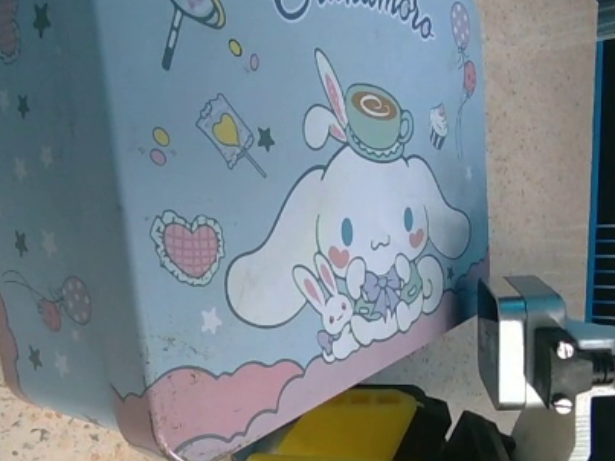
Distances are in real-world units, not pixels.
A straight line from the point at (25, 231) to the point at (212, 89) would be 2.3 inches long.
The distance from the camera to the point at (611, 81) is 28.5 inches.
For the point at (22, 241) versus the point at (525, 144), the deeper object is the point at (525, 144).
